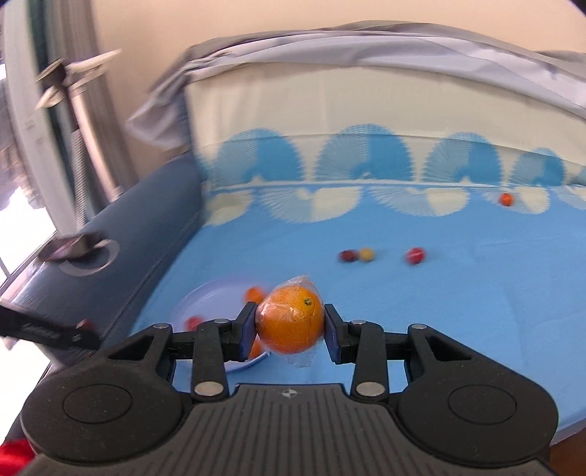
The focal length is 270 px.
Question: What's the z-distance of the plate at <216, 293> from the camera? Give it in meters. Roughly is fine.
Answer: Approx. 0.48 m.

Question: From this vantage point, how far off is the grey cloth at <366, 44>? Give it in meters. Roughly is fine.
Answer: Approx. 0.54 m.

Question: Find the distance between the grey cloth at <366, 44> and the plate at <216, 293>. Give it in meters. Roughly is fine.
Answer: Approx. 0.69 m.

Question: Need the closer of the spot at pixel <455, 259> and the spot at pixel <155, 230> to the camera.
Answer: The spot at pixel <455, 259>.

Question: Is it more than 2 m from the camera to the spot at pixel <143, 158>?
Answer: No.

